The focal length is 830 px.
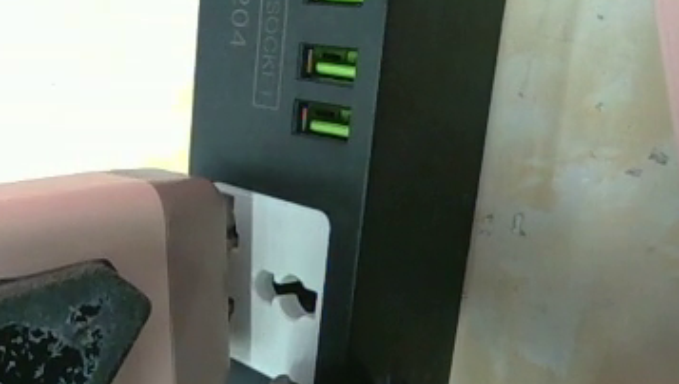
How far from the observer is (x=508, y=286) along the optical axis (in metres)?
0.15

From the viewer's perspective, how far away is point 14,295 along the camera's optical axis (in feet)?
0.37

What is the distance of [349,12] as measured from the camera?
0.438 feet

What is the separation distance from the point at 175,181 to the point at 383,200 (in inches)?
1.33

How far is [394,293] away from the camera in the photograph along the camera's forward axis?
0.466 feet

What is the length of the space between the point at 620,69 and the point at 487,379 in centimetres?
6.2

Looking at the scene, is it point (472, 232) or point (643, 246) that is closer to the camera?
point (643, 246)

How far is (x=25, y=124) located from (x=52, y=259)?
0.561 ft

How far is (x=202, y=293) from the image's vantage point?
13.9cm

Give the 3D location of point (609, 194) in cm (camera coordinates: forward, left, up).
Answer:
(13.6, -4.5, -0.1)

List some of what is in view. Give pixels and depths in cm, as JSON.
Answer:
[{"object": "plug", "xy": [113, 225], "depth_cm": 12.6}]

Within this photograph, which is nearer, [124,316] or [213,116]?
[124,316]

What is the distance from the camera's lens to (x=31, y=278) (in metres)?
0.12

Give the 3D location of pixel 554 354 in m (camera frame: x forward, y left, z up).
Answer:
(0.144, -0.039, -0.029)

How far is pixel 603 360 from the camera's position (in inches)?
5.41

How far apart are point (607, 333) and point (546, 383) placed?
1.6 cm

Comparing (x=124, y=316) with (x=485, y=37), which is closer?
(x=124, y=316)

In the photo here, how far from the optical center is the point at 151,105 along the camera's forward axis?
0.746ft
